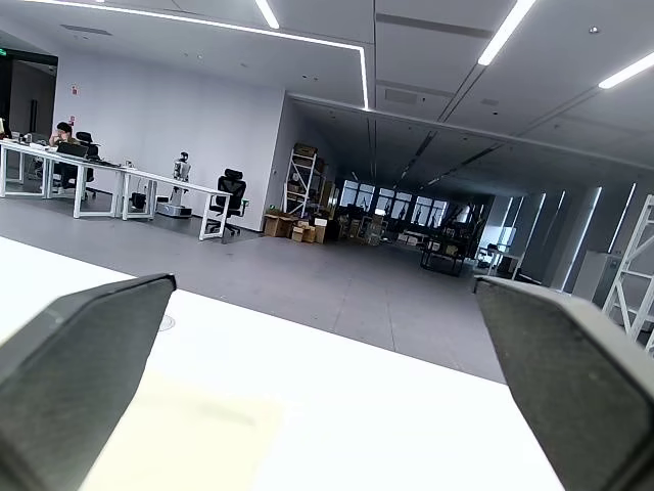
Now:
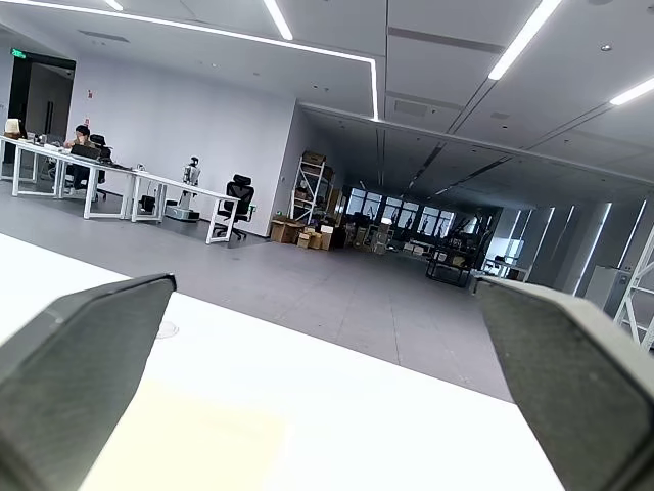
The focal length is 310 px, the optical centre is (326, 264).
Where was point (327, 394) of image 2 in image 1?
[326, 381]
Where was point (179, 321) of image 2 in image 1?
[176, 314]
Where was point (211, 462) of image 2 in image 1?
[215, 449]
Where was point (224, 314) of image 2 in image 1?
[221, 308]
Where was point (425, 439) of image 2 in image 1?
[422, 420]
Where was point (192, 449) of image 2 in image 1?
[196, 438]
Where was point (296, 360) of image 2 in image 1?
[295, 350]
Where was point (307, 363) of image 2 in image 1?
[305, 352]
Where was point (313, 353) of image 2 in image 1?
[311, 342]
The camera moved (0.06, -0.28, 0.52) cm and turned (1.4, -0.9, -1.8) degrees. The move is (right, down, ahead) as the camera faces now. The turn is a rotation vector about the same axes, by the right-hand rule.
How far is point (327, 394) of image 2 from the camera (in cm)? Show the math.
Same point in image 1: (326, 381)
Lens distortion: small
With the camera's turn undone = (326, 381) rotated by (-1.4, 0.9, 1.8) degrees = (327, 390)
Shift in y = 390 - 394 = -4 px, too small to triangulate
Estimated depth ~ 36.1 cm
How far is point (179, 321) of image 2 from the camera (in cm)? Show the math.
Same point in image 1: (176, 314)
Lens distortion: small
With the camera's turn undone = (176, 314) rotated by (-1.4, 0.9, 1.8) degrees = (180, 317)
Shift in y = 317 - 321 = -4 px, too small to triangulate
Estimated depth ~ 44.1 cm
